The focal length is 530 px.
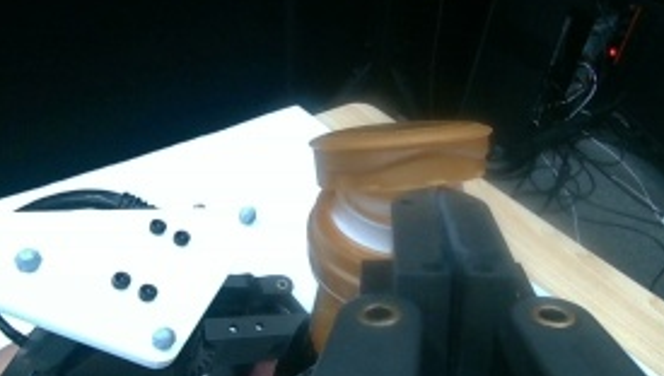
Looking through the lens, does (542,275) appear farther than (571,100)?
No

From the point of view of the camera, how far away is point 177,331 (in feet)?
0.43

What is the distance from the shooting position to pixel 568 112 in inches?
67.27

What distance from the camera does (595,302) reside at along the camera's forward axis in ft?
1.37

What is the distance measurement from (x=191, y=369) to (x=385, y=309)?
0.13 metres

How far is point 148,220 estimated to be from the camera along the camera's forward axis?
0.14m

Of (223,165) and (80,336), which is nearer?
(80,336)

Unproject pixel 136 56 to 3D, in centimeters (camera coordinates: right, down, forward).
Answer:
(-28.0, -19.0, 81.0)

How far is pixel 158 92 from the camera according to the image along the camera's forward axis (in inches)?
33.70

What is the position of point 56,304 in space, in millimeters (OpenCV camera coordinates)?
(-61, 26, 123)

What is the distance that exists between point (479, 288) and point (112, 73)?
819 mm

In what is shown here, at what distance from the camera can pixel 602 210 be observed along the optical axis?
1.53m

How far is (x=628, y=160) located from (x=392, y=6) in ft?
3.51

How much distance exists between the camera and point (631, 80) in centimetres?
174.1

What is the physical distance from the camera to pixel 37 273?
0.408 feet

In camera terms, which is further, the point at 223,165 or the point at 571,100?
the point at 571,100

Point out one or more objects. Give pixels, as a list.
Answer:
- brown plastic cap (402, 155)

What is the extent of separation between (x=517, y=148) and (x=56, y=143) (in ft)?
4.08
